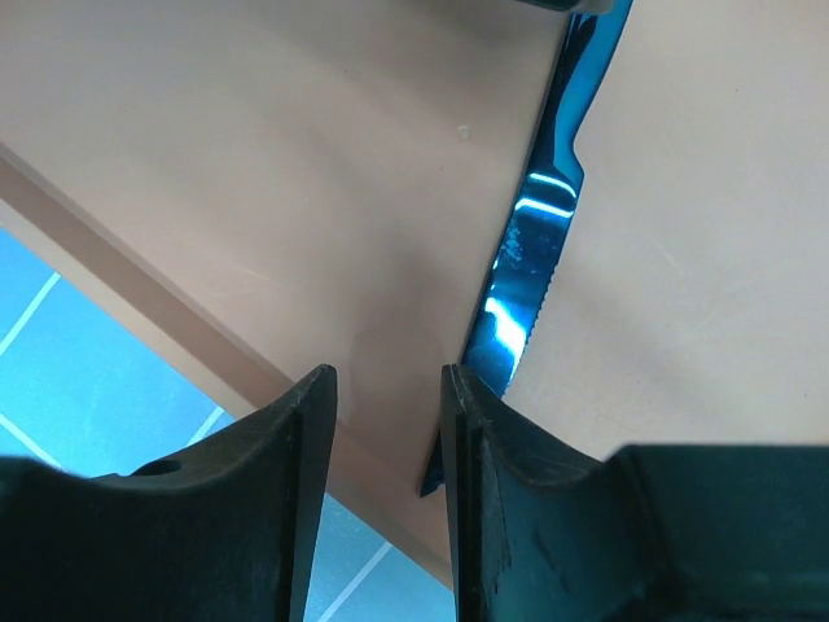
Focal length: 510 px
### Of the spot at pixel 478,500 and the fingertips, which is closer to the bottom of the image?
the spot at pixel 478,500

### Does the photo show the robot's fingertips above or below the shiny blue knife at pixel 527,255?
below

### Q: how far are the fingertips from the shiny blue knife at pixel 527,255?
approx. 6.0cm

